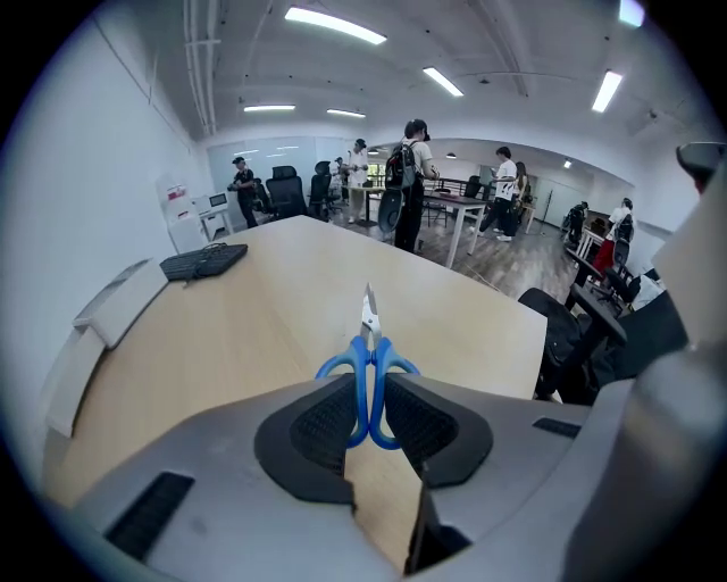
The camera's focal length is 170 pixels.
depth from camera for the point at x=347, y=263 36.1 cm
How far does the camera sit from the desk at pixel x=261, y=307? 24.6 cm
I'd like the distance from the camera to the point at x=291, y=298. 26.6 cm
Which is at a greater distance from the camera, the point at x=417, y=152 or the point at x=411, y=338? The point at x=417, y=152
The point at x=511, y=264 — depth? 195.1 cm
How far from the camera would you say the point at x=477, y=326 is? 20.7 cm
